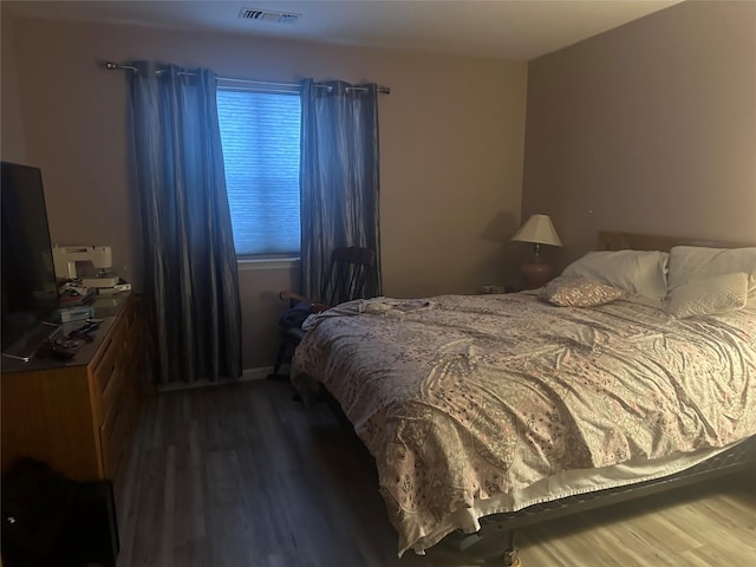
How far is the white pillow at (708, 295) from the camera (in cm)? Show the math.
Opposite edges: (668, 302), (748, 290)
True span ≈ 39.3 cm
Apparent span = √((748 − 668)² + (302 − 290)²) = 81 px
Focal length ≈ 530 px
Depth = focal length × true span / apparent span = 530 × 39.3 / 81 = 257.1 cm
